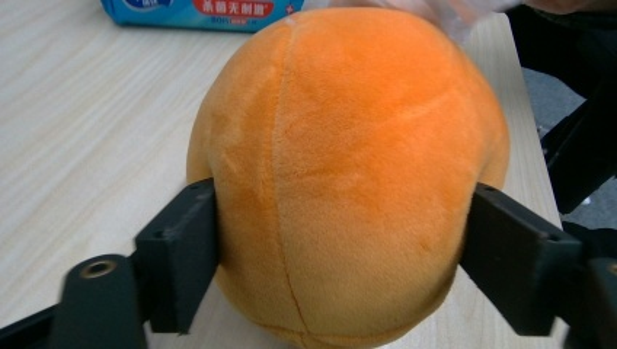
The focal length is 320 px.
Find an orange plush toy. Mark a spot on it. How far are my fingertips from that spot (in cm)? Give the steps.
Where the fingertips would meet: pixel (335, 195), depth ≈ 11.4 cm
Orange plush toy: pixel (349, 135), depth ≈ 7.1 cm
Ahead = object depth - fingertip depth = 7.1 - 11.4 = -4.3 cm
Right of the fingertips ≈ 0.0 cm
Down from the fingertips ≈ -1.6 cm
Total distance = √(ahead² + right² + down²) = √((-4.3)² + 0.0² + (-1.6)²) = 4.6 cm
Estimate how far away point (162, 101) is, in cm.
20.9
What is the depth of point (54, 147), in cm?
17.6
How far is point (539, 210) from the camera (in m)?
0.208
